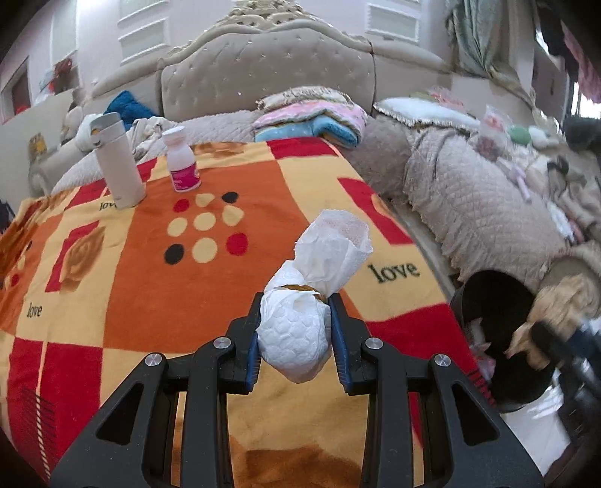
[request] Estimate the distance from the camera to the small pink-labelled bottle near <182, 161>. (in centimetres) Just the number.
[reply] 31.7
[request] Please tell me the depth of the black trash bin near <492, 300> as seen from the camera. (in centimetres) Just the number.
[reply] 26.5
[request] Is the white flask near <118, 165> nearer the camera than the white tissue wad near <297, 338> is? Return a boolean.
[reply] false
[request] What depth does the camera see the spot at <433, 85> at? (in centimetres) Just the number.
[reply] 125.0
